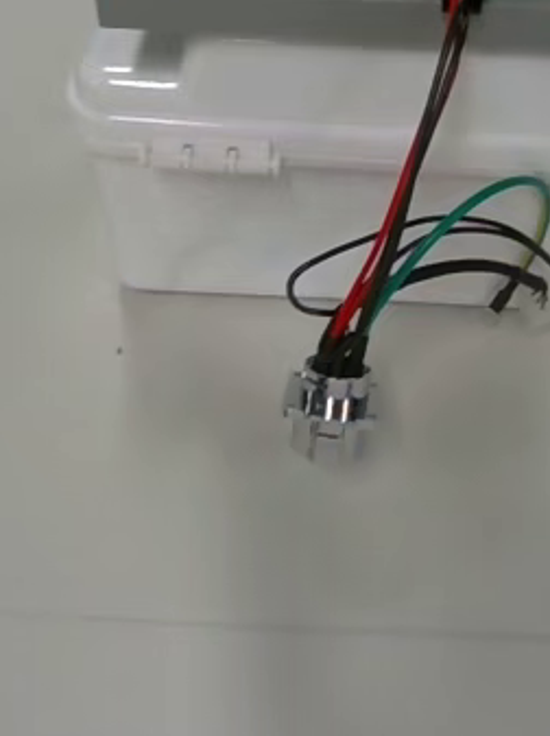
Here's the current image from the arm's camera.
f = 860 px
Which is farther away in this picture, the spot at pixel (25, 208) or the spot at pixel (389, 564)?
The spot at pixel (25, 208).
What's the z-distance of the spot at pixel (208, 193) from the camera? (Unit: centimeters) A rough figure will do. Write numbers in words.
Thirty-two centimetres.
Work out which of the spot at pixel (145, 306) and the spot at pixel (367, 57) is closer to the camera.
The spot at pixel (367, 57).
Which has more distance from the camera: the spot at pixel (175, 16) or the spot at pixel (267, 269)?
The spot at pixel (267, 269).
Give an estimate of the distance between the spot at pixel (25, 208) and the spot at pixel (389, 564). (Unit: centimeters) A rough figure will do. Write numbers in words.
Twenty-four centimetres.
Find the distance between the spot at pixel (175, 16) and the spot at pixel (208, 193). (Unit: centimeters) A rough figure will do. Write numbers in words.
Eight centimetres.
